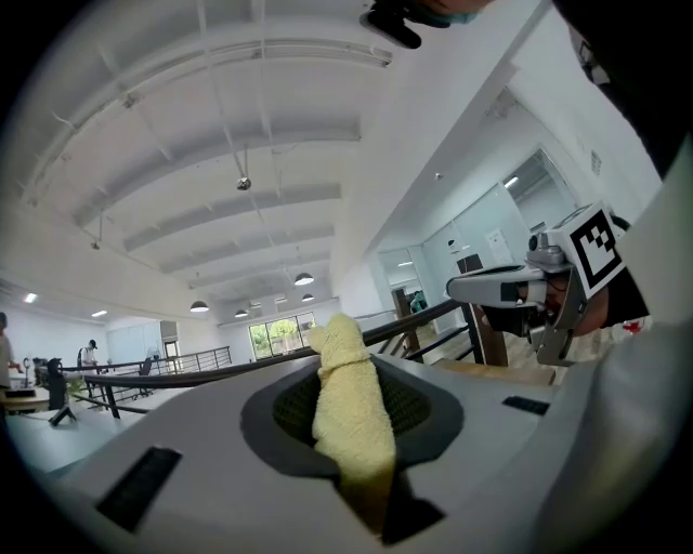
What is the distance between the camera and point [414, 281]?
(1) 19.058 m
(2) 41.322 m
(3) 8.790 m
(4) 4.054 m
4
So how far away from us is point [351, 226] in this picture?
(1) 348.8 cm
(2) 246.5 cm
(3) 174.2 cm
1
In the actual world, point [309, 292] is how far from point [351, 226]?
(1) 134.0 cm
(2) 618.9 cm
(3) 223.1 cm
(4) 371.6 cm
4
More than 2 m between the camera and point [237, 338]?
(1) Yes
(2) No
1
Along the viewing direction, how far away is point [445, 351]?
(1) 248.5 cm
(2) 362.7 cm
1
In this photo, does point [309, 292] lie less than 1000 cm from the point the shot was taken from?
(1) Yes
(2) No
1
